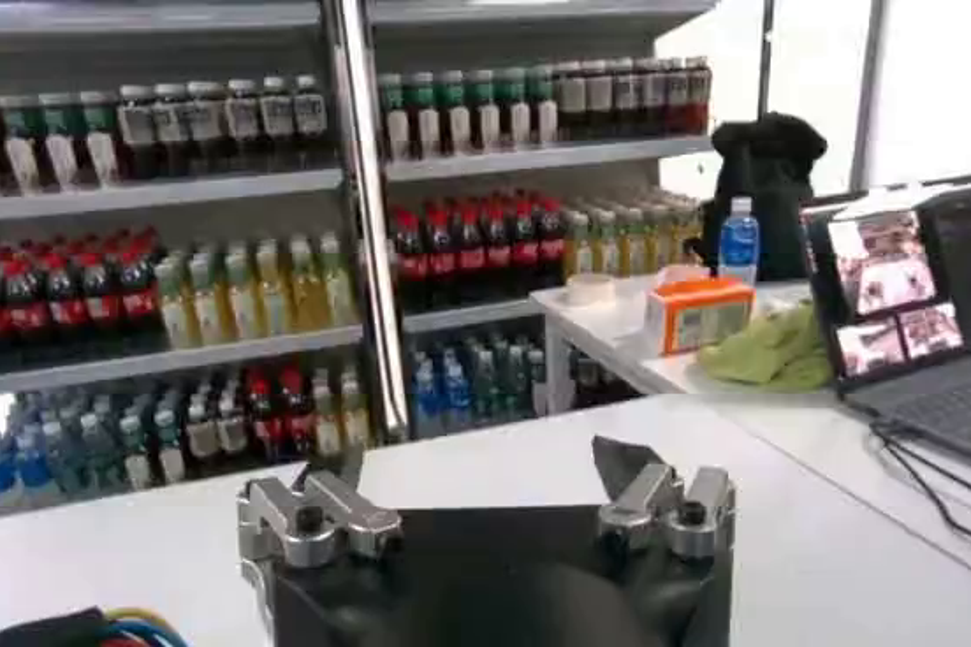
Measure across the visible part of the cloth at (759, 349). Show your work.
Actual span ≈ 9.6 cm
Edges: (752, 322), (771, 389)
Span in pixels = √((771 − 752)² + (389 − 322)²) = 70 px
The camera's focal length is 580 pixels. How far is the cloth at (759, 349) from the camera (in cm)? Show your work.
Depth = focal length × actual span / span in pixels = 580 × 9.6 / 70 = 79.5 cm
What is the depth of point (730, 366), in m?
0.764
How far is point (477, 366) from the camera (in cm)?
146.2
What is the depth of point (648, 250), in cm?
153.2
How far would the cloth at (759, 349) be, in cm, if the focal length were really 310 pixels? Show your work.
Depth = focal length × actual span / span in pixels = 310 × 9.6 / 70 = 42.5 cm
